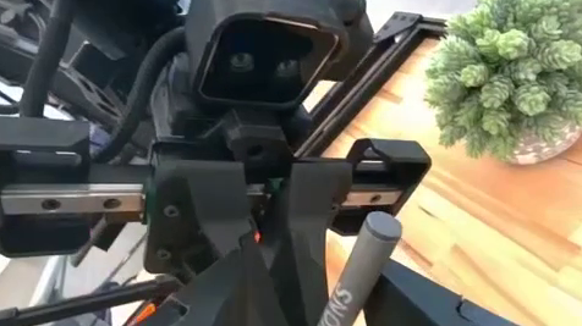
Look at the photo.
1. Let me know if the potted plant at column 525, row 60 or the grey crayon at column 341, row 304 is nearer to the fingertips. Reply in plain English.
It's the grey crayon that's closer.
